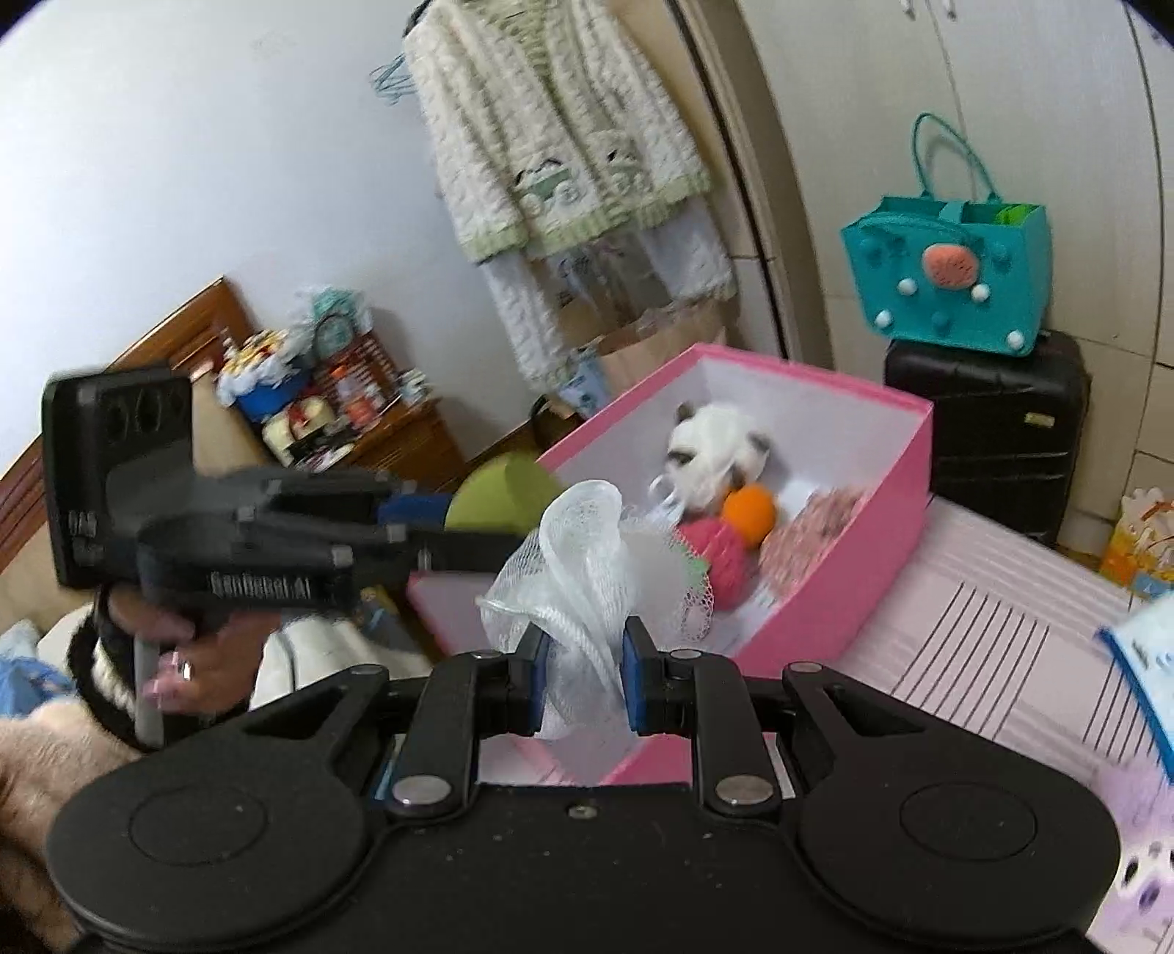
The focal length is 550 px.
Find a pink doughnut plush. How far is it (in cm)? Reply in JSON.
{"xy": [811, 535], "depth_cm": 33.7}
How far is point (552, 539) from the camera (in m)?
0.143
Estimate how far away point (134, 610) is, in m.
0.163
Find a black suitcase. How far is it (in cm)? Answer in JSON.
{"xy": [998, 425], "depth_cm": 65.5}
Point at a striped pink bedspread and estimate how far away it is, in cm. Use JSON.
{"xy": [990, 646], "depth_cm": 25.9}
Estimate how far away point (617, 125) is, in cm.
96.7
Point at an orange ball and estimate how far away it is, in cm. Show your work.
Location: (749, 511)
Endpoints: (733, 490), (769, 533)
Span in the image = √((769 − 733)² + (533 − 490)²) = 56 px
Physical span ≈ 4.0 cm
Depth = focal length × physical span ÷ span in the image = 550 × 4.0 ÷ 56 = 39.3 cm
